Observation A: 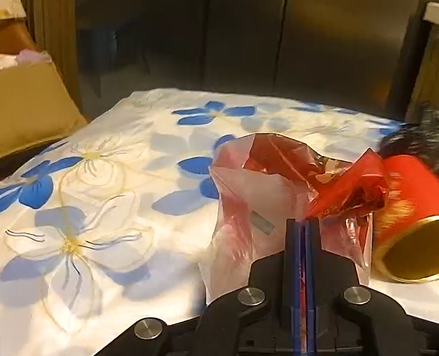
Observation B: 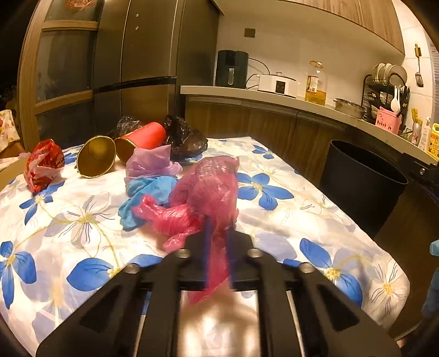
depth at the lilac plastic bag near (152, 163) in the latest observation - 18.5cm
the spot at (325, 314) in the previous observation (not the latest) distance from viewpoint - 7.7cm
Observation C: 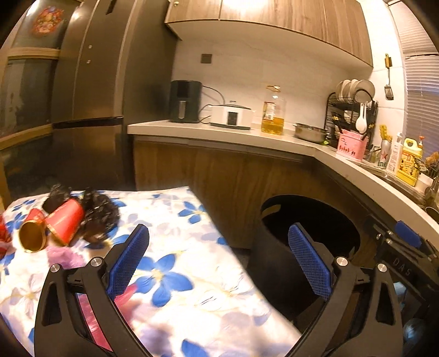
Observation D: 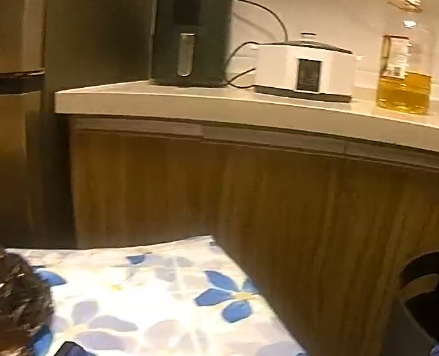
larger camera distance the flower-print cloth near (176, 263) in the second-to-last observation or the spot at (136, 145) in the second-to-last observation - The spot at (136, 145) in the second-to-last observation
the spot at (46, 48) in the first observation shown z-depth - 83.6cm
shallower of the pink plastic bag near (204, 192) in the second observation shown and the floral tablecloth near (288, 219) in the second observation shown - The pink plastic bag
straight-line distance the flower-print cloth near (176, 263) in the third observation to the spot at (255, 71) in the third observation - 137.5cm
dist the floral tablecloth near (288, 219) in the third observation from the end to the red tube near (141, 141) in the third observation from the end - 25.0cm
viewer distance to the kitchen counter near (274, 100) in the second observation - 74.3cm
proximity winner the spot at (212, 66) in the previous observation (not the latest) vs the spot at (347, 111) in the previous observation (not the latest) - The spot at (347, 111) in the previous observation (not the latest)
